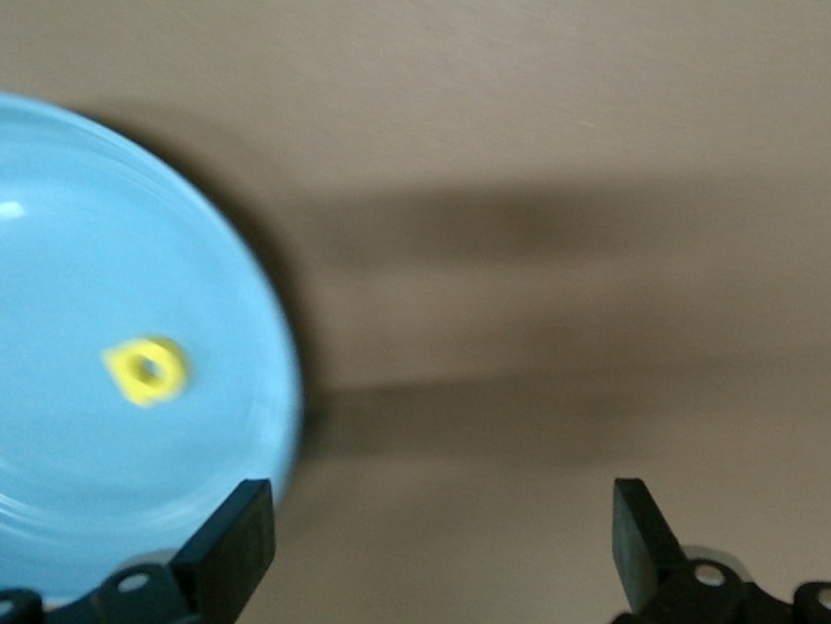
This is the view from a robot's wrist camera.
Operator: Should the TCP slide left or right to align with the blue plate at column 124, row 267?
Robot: Left.
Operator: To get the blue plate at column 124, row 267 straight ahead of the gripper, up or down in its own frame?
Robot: Up.
